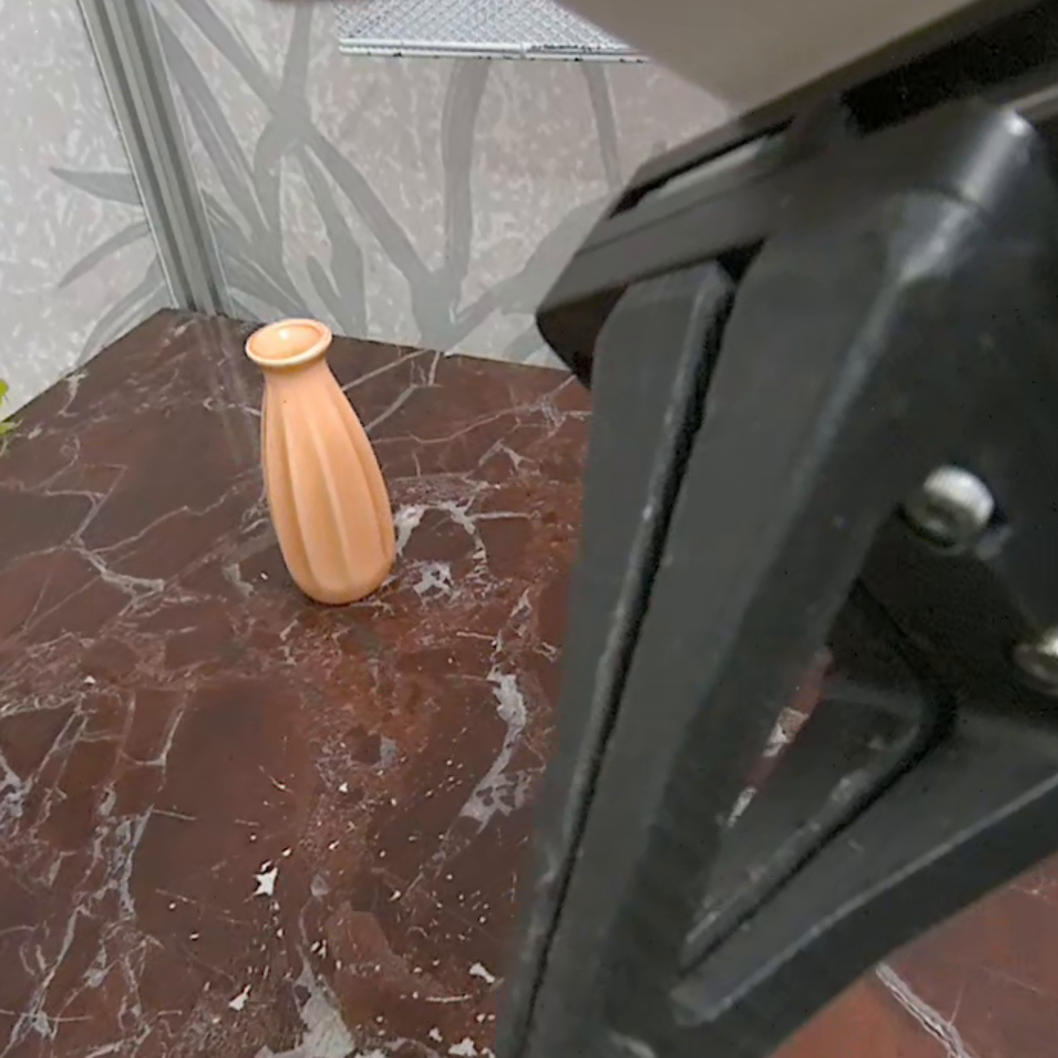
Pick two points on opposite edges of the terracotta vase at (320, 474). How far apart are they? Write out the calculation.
Real span ≈ 13.0 cm
Opposite edges: (274, 323), (358, 598)
Span in pixels = √((358 − 274)² + (598 − 323)²) = 288 px
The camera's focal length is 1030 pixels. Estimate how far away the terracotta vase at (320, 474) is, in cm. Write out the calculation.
Distance from the camera = focal length × real span / span in pixels = 1030 × 13.0 / 288 = 46.5 cm
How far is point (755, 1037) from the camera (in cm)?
10.1
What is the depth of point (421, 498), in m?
0.602
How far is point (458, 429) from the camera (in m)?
0.655
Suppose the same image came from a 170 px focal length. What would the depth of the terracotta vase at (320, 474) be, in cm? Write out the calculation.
Distance from the camera = focal length × real span / span in pixels = 170 × 13.0 / 288 = 7.7 cm
